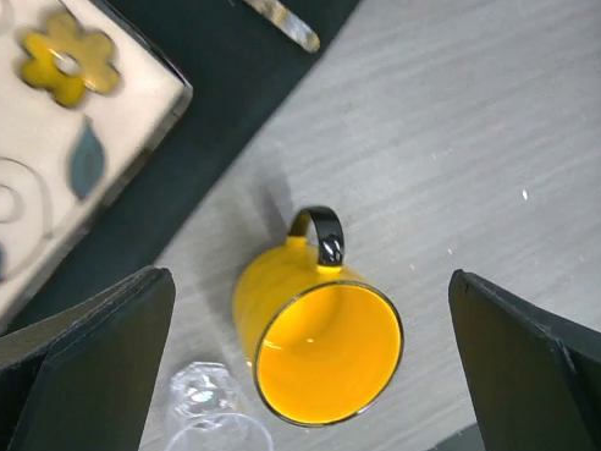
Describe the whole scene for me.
A yellow mug with a black handle lies on its side on a grey surface, with a clear glass beside it. A dark mat runs across the upper left, with a white item decorated with a flower and leaf on it. Two dark gripper fingers reach in from the sides.
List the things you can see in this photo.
Yellow mug, clear glass, patterned white item, dark mat, gripper fingers
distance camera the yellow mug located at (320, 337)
approx. 13.6 inches
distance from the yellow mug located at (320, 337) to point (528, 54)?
approx. 10.4 inches
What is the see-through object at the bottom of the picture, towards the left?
It looks like a clear drinking glass.
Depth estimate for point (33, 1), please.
approx. 9.6 inches
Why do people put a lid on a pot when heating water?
A lid keeps the heat in, so the water boils sooner.
